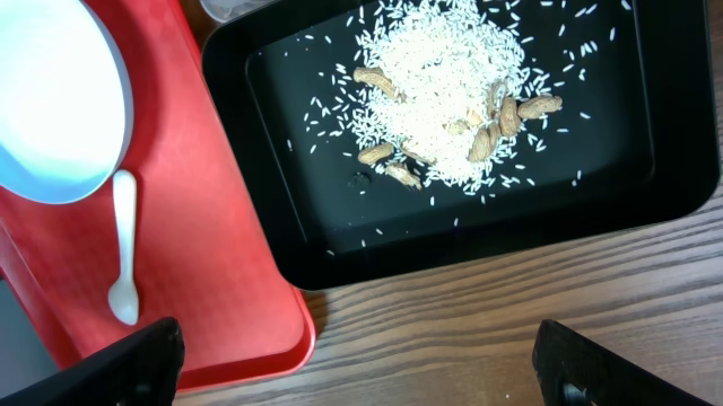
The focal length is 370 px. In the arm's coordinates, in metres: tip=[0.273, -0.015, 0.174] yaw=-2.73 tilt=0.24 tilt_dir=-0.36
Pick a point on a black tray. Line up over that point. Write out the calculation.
Black tray: at (641, 150)
Going straight down, the gripper lands at: (402, 185)
Offset right in the picture: about 0.151 m
Offset up in the picture: about 0.031 m
Picture right, in the arm's axes = (cos(yaw), sin(yaw)) = (cos(-2.73), sin(-2.73)) = (-0.916, -0.400)
Picture up, in the arm's axes = (-sin(yaw), cos(yaw)) = (0.400, -0.916)
Move = offset right * picture right + offset up * picture up = 0.151 * (-0.916, -0.400) + 0.031 * (0.400, -0.916) = (-0.126, -0.089) m
Target = tip + move = (0.273, -0.015) + (-0.126, -0.089) = (0.147, -0.104) m
Distance to move = sqrt((-0.126)^2 + (-0.089)^2) = 0.154 m
Lined up to begin with (within 0.02 m)? 0.154 >= 0.02, so no
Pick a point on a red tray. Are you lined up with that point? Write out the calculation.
Red tray: at (209, 282)
Going straight down, the gripper lands at: (402, 185)
Offset right in the picture: about -0.167 m
Offset up in the picture: about -0.096 m
Picture right, in the arm's axes = (cos(yaw), sin(yaw)) = (cos(-2.73), sin(-2.73)) = (-0.916, -0.400)
Picture up, in the arm's axes = (-sin(yaw), cos(yaw)) = (0.400, -0.916)
Move = offset right * picture right + offset up * picture up = -0.167 * (-0.916, -0.400) + (-0.096) * (0.400, -0.916) = (0.115, 0.155) m
Target = tip + move = (0.273, -0.015) + (0.115, 0.155) = (0.388, 0.140) m
Distance to move = sqrt(0.115^2 + 0.155^2) = 0.193 m
Lined up (within 0.02 m)? 0.193 >= 0.02, so no
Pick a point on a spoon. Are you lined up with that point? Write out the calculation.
Spoon: at (121, 293)
Going straight down, the gripper lands at: (402, 185)
Offset right in the picture: about -0.259 m
Offset up in the picture: about -0.115 m
Picture right, in the arm's axes = (cos(yaw), sin(yaw)) = (cos(-2.73), sin(-2.73)) = (-0.916, -0.400)
Picture up, in the arm's axes = (-sin(yaw), cos(yaw)) = (0.400, -0.916)
Move = offset right * picture right + offset up * picture up = -0.259 * (-0.916, -0.400) + (-0.115) * (0.400, -0.916) = (0.191, 0.209) m
Target = tip + move = (0.273, -0.015) + (0.191, 0.209) = (0.464, 0.194) m
Distance to move = sqrt(0.191^2 + 0.209^2) = 0.283 m
Lined up (within 0.02 m)? 0.283 >= 0.02, so no
